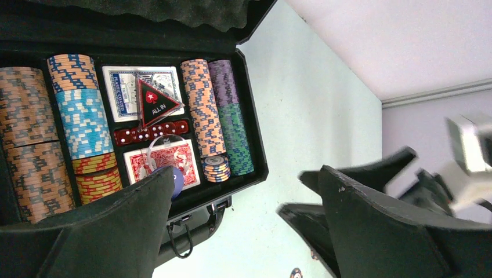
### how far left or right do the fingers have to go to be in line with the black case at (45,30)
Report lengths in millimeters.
Left: 181 millimeters

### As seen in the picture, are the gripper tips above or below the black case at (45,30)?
Below

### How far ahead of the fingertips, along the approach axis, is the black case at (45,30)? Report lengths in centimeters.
13.8 centimeters

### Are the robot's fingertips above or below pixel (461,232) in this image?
Above

